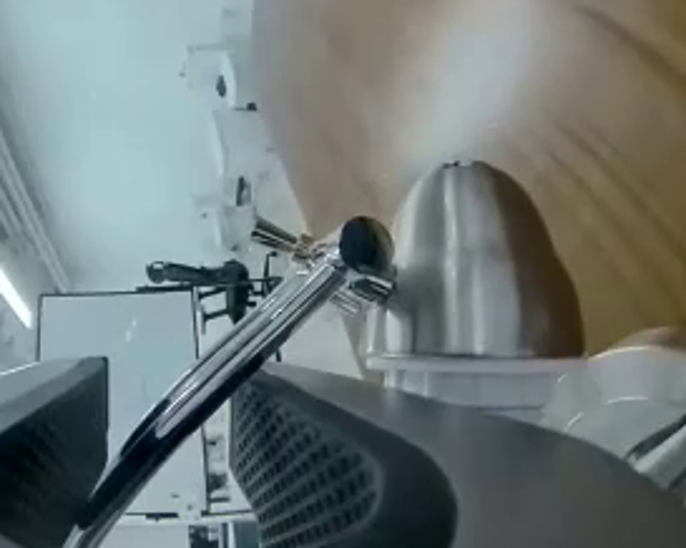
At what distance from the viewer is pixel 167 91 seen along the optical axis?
256.9 cm

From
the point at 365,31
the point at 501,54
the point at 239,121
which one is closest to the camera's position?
the point at 501,54

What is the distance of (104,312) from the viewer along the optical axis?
5.885 feet

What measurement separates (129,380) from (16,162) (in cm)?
243.7

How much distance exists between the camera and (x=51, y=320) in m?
1.632

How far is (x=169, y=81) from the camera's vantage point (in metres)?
2.510

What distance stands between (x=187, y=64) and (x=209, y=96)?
39.8cm

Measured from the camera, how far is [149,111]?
264.9 cm

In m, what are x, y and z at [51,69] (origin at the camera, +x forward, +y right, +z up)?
(1.937, -2.078, 1.490)

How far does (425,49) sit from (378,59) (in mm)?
72

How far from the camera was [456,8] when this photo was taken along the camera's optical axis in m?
0.245

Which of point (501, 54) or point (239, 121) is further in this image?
point (239, 121)

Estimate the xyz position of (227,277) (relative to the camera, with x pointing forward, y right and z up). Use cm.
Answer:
(301.1, -90.0, -5.3)

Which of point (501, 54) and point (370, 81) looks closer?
point (501, 54)

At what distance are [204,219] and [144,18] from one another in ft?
7.855

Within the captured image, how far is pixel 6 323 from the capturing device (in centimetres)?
268.5

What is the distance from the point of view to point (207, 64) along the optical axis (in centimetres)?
249.1

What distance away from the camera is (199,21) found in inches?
86.93

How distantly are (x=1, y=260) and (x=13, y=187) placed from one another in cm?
79.4

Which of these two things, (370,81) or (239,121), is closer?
(370,81)

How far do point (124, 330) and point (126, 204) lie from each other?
6.954 ft

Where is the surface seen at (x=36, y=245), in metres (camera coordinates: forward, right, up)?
(3.109, -3.130, 0.139)

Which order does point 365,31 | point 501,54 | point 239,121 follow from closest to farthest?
1. point 501,54
2. point 365,31
3. point 239,121
